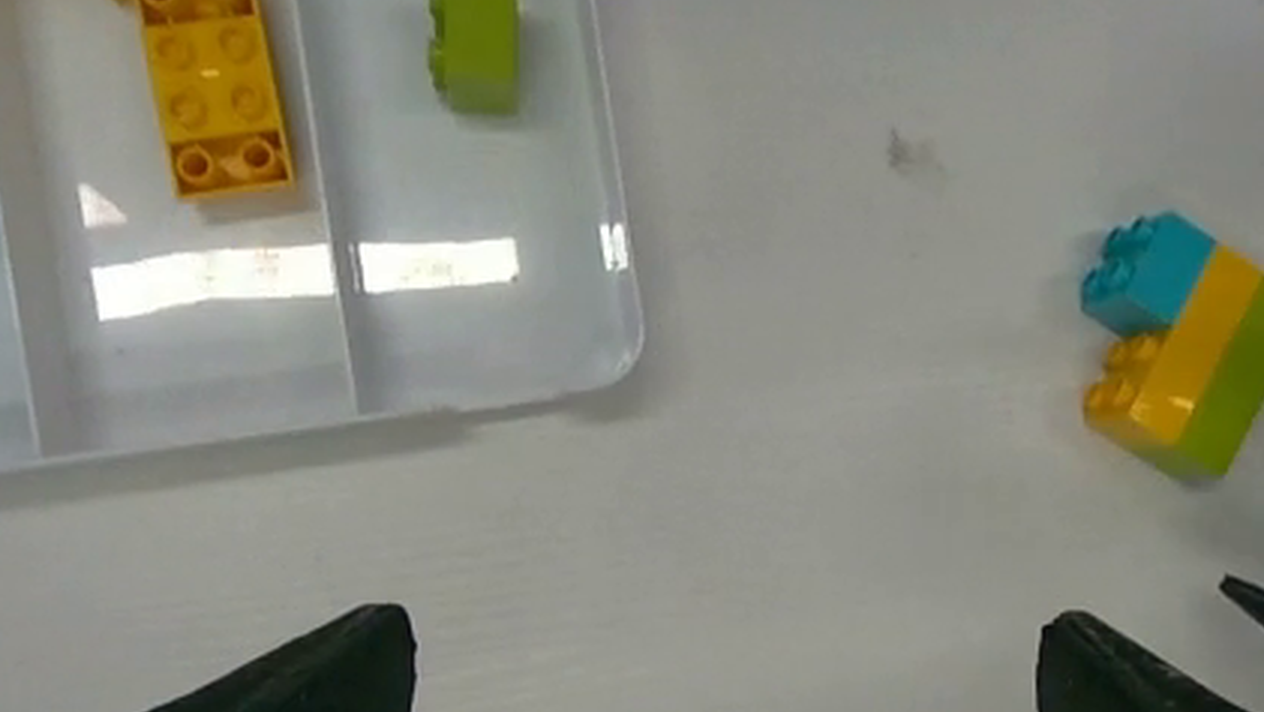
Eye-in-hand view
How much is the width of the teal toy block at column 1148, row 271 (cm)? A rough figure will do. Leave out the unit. 3
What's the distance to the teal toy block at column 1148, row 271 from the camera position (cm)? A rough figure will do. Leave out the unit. 36
